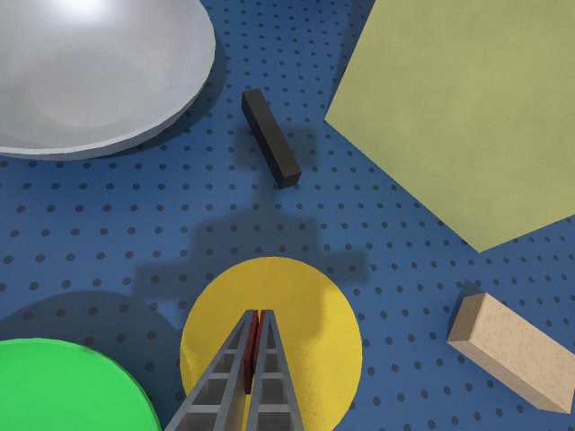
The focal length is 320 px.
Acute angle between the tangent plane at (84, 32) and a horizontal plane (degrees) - 31°
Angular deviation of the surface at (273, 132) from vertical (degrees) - 90°
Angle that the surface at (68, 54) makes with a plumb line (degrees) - 88°
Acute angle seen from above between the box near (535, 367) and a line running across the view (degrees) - 35°
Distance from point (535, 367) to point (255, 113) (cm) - 23.2cm
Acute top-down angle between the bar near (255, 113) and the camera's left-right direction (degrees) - 66°
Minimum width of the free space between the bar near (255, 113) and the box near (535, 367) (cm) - 13.7cm
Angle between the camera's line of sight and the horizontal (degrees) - 64°
